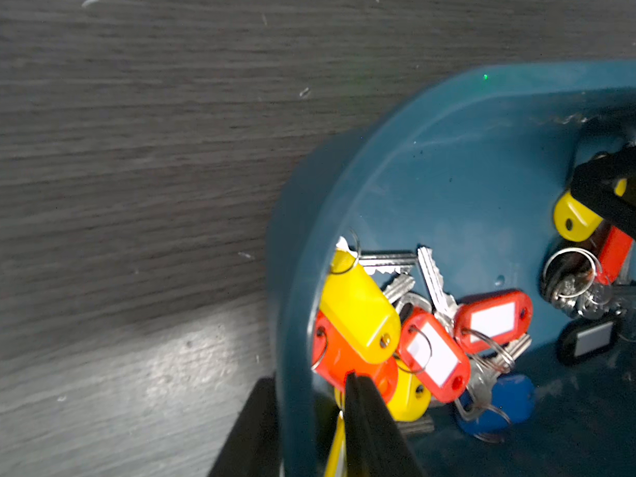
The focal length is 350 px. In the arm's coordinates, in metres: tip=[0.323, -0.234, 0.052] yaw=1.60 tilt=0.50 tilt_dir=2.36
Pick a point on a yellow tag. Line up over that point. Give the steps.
Yellow tag: at (356, 307)
Going straight down, the gripper lands at: (268, 339)
Error right in the picture ~ 0.024 m
Error up in the picture ~ 0.017 m
Picture right, in the arm's axes = (cos(yaw), sin(yaw)) = (cos(1.60), sin(1.60)) = (-0.029, 1.000)
Picture up, in the arm's axes = (-sin(yaw), cos(yaw)) = (-1.000, -0.029)
Move = error right * picture right + error up * picture up = 0.024 * (-0.029, 1.000) + 0.017 * (-1.000, -0.029) = (-0.018, 0.024) m
Goal = tip + move = (0.323, -0.234) + (-0.018, 0.024) = (0.305, -0.210) m
Length of the move = sqrt((-0.018)**2 + 0.024**2) = 0.030 m
Already lined up (within 0.02 m)? 0.030 >= 0.02, so no
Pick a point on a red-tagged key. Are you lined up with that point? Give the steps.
Red-tagged key: at (432, 354)
Going straight down, the gripper lands at: (268, 339)
Error right in the picture ~ 0.058 m
Error up in the picture ~ -0.007 m
Picture right, in the arm's axes = (cos(yaw), sin(yaw)) = (cos(1.60), sin(1.60)) = (-0.029, 1.000)
Picture up, in the arm's axes = (-sin(yaw), cos(yaw)) = (-1.000, -0.029)
Move = error right * picture right + error up * picture up = 0.058 * (-0.029, 1.000) + (-0.007) * (-1.000, -0.029) = (0.005, 0.058) m
Goal = tip + move = (0.323, -0.234) + (0.005, 0.058) = (0.328, -0.176) m
Length of the move = sqrt(0.005**2 + 0.058**2) = 0.058 m
Lined up (within 0.02 m)? 0.058 >= 0.02, so no
